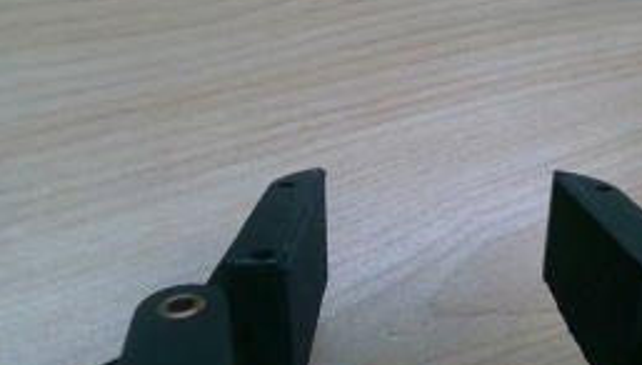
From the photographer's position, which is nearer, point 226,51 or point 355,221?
point 355,221

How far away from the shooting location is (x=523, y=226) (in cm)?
13.9

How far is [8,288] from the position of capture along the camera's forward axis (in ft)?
0.41

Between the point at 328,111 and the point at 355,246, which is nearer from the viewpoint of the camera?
the point at 355,246

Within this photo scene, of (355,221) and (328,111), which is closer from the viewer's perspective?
(355,221)

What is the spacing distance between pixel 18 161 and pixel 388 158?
93 mm

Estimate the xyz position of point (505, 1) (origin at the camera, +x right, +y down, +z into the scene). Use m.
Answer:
(0.069, -0.068, 0.195)

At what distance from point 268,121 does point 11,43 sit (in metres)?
0.08

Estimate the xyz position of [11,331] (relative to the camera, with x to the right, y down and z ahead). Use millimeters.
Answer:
(-63, 30, 119)

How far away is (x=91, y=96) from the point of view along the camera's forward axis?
0.16 metres

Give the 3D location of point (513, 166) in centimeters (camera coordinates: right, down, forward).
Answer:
(5.5, -0.5, 15.0)

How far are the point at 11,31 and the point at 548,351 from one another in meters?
0.17

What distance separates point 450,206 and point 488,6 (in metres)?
0.09

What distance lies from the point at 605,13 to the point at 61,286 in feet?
0.66

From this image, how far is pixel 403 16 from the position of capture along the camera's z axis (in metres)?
0.19

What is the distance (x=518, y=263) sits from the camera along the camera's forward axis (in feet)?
0.44

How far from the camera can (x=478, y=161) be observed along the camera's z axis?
151 mm

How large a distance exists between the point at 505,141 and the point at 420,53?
0.138 feet

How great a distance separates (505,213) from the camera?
14.1 cm

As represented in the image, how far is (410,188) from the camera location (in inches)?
5.69

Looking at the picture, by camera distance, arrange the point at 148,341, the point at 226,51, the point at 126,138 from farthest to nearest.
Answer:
1. the point at 226,51
2. the point at 126,138
3. the point at 148,341

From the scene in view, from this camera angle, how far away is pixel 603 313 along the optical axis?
0.08m

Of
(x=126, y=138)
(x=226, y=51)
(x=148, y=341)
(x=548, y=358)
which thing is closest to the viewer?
(x=148, y=341)
